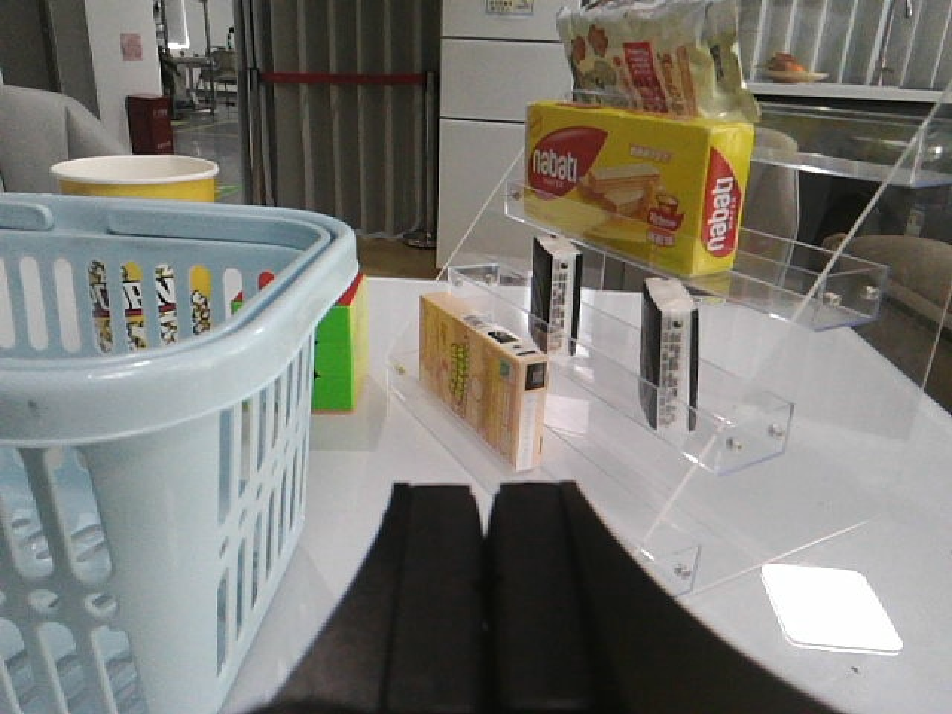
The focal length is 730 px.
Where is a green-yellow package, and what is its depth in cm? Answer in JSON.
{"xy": [339, 350], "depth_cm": 56.3}
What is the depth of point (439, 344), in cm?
57.2
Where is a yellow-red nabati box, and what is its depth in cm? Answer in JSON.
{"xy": [640, 180], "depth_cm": 47.9}
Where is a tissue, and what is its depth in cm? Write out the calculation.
Pixel: (670, 356)
Edges: (667, 428), (670, 280)
Apparent size = √((670 − 667)² + (428 − 280)²) = 148 px
Physical size ≈ 8.4 cm
Depth = focal length × physical size / apparent size = 730 × 8.4 / 148 = 41.4 cm
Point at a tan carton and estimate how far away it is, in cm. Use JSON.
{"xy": [485, 380], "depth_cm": 51.4}
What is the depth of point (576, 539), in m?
0.097
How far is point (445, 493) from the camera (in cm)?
11.1
